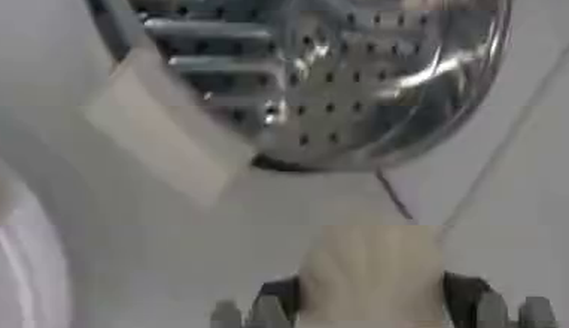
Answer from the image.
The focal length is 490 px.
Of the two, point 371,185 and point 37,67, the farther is point 371,185.
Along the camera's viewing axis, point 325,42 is 36.8 cm out.
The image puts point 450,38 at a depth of 37.4 cm.
